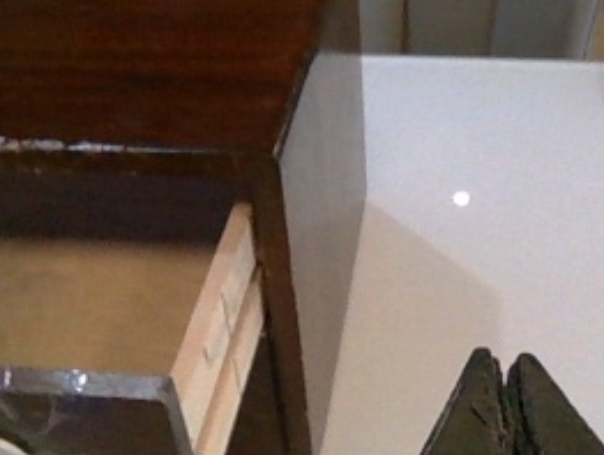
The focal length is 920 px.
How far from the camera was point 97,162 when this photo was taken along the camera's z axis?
37.9 centimetres

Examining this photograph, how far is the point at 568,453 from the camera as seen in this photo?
0.262 feet

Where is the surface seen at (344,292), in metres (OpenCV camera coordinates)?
(0.028, 0.041, 0.588)

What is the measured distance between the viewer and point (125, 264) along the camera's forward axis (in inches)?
17.61

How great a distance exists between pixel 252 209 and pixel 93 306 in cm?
9.2

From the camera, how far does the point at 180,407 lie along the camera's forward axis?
1.022ft

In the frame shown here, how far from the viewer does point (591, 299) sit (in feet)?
1.998

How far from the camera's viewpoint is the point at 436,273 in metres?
0.639

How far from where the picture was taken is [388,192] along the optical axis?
0.718 metres

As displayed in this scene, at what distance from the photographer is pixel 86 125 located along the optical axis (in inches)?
15.37

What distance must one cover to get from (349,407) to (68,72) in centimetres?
24.9

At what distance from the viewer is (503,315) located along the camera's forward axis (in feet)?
1.980

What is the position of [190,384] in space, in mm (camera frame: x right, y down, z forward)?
(-37, 53, 326)

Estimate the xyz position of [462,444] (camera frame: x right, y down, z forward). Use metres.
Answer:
(0.014, 0.019, 0.082)
